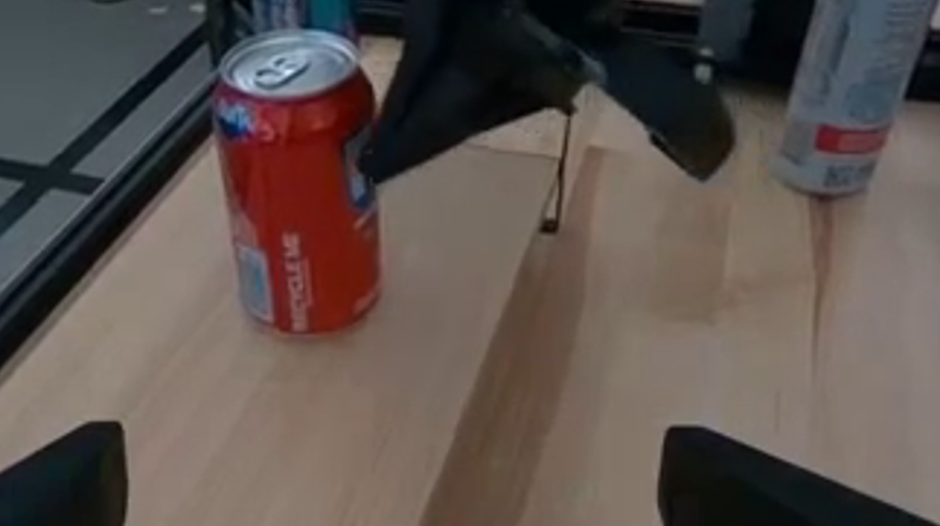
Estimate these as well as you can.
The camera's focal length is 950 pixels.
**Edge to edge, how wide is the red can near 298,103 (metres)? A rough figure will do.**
0.06 m

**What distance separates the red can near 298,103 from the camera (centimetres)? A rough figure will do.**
36 cm

